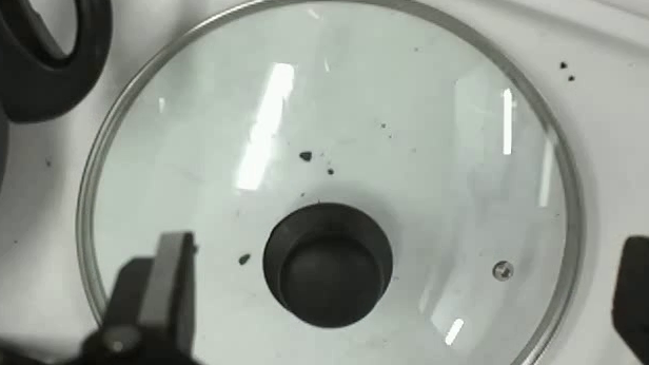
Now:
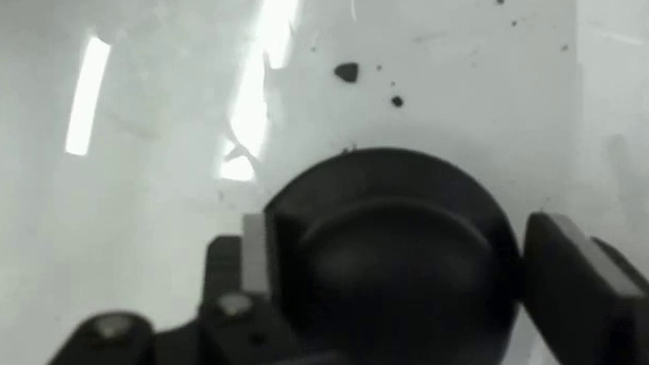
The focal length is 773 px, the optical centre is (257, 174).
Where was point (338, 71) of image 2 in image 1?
[301, 155]
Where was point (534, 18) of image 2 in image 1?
[400, 134]
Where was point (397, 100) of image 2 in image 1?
[331, 171]
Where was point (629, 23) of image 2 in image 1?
[446, 140]
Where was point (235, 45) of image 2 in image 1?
[249, 139]
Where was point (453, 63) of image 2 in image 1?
[359, 154]
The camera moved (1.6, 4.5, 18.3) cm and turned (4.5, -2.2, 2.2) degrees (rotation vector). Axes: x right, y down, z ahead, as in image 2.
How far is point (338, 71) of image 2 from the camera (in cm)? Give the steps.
Match in image 1: (301, 155)
Lens distortion: small
Without the rotation = (301, 155) rotated by (-4.5, 2.2, -2.2) degrees = (331, 214)
Shift in y = 214 − 71 = 143 px
Pixels from centre = 214 − 174 = 40 px
Depth = (focal length × move down − pixels from centre × move ahead) ÷ shift = (773 × 4.5 − 40 × 18.3) ÷ 143 = (3478.5 − 732) ÷ 143 = 2746.5 ÷ 143 = 19.2 cm
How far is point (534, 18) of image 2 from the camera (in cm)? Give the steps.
Match in image 1: (400, 134)
Lens distortion: small
Without the rotation = (400, 134) rotated by (-4.5, 2.2, -2.2) degrees = (430, 189)
Shift in y = 189 − 18 = 171 px
Pixels from centre = 189 − 174 = 15 px
Depth = (focal length × move down − pixels from centre × move ahead) ÷ shift = (773 × 4.5 − 15 × 18.3) ÷ 171 = (3478.5 − 274.5) ÷ 171 = 3204 ÷ 171 = 18.7 cm
